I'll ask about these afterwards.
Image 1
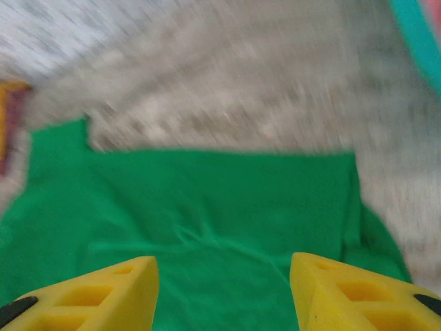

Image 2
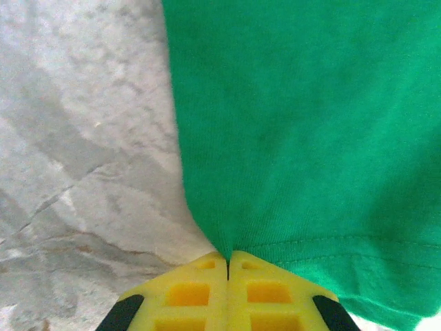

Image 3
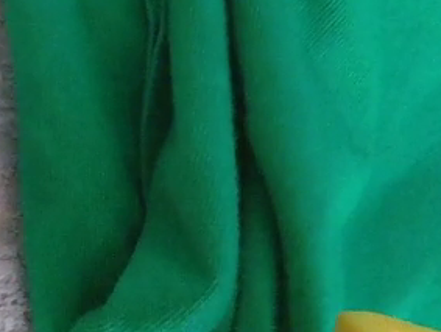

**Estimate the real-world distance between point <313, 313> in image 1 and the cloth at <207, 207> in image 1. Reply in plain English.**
Straight-line distance, point <313, 313> in image 1 to the cloth at <207, 207> in image 1: 22.6 centimetres.

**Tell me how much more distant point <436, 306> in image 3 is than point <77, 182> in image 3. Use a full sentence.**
From the viewpoint, point <436, 306> in image 3 is farther than point <77, 182> in image 3 by approximately 6.0 centimetres.

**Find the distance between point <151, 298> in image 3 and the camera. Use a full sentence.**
The range from the camera to point <151, 298> in image 3 is 9.8 centimetres.

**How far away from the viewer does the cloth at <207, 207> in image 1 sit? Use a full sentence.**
Along the camera's viewing axis, the cloth at <207, 207> in image 1 is 29.5 centimetres out.

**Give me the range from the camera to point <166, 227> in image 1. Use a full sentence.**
Looking through the camera, point <166, 227> in image 1 is about 31.3 centimetres away.

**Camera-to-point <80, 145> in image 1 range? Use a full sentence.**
Measured from the camera, point <80, 145> in image 1 is 42.9 centimetres away.

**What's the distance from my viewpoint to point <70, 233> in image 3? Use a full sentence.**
The z-distance from the camera to point <70, 233> in image 3 is 10.4 centimetres.

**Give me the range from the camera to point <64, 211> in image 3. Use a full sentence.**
By my estimate, point <64, 211> in image 3 is 10.2 centimetres from the camera.

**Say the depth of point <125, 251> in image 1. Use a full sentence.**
Looking through the camera, point <125, 251> in image 1 is about 32.9 centimetres away.

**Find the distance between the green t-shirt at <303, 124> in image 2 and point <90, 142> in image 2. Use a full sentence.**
The 3D distance between the green t-shirt at <303, 124> in image 2 and point <90, 142> in image 2 comes to 5.9 centimetres.

